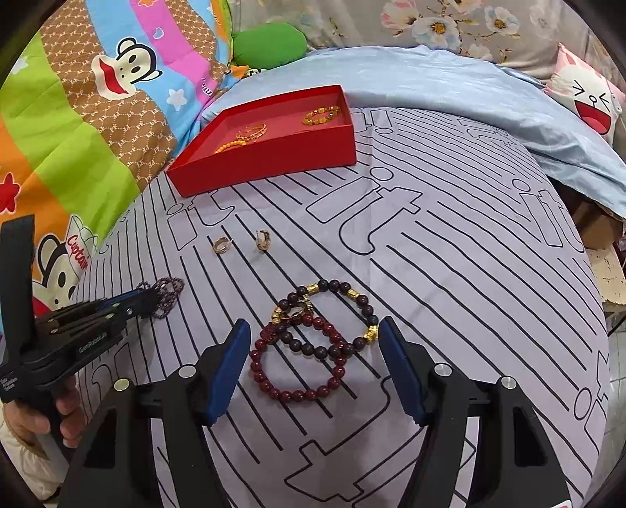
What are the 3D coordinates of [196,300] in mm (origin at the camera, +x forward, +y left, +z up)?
(190, 101, -32)

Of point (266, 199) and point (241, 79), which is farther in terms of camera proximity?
point (241, 79)

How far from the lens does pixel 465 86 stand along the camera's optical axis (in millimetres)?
355

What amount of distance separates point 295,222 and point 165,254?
0.15 m

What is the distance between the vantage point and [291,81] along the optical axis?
0.49 metres

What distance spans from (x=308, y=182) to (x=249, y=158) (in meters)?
0.07

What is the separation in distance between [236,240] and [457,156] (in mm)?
276

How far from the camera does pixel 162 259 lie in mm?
231

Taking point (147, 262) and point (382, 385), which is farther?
point (147, 262)

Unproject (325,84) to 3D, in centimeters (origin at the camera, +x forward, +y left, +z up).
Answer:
(41.5, -2.5, 38.2)

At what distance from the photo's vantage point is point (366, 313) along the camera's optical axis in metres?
0.15

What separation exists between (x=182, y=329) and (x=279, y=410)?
0.346 ft

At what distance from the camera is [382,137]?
0.951 ft

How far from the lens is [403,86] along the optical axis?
361 mm

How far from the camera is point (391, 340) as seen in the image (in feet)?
0.32

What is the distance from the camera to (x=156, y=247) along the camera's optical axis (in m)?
0.24

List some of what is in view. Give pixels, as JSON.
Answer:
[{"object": "dark red bracelet", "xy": [297, 371]}]

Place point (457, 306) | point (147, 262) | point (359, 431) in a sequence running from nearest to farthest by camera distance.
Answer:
point (359, 431) < point (457, 306) < point (147, 262)
